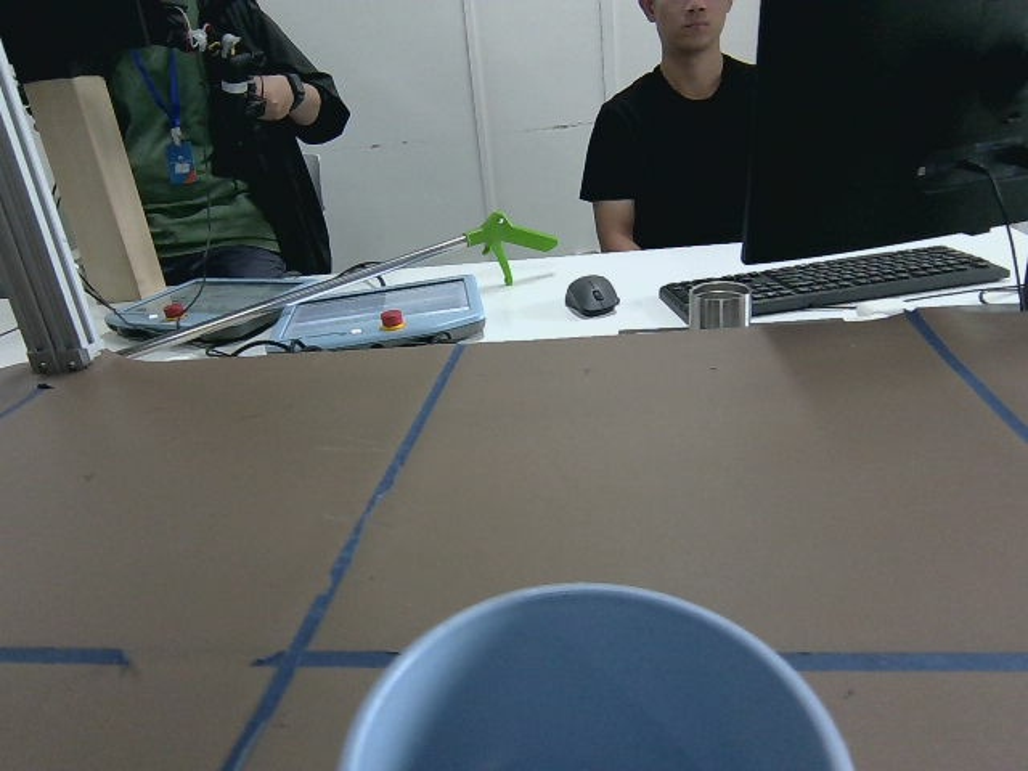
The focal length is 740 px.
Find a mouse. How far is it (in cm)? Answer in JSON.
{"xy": [595, 294], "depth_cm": 105.0}
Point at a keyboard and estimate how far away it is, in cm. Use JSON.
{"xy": [836, 281], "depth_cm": 99.9}
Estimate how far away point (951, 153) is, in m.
0.708
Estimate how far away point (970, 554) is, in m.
0.360
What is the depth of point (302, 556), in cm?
42.0
